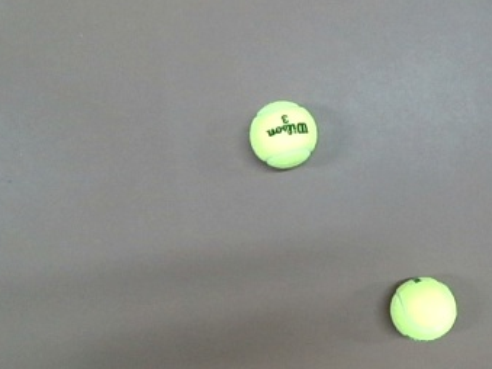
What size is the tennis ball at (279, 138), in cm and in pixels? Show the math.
True size: about 6.7 cm
Opposite edges: (260, 158), (307, 111)
Apparent size = sqrt((307 - 260)^2 + (158 - 111)^2) = 66 px
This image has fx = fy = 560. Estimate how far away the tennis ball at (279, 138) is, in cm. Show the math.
Depth = focal length * true size / apparent size = 560 * 6.7 / 66 = 56.8 cm
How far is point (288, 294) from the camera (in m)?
0.627
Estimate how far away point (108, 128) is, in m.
0.612
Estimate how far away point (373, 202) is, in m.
0.619
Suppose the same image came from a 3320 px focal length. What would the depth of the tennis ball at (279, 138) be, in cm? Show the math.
Depth = focal length * true size / apparent size = 3320 * 6.7 / 66 = 337.0 cm
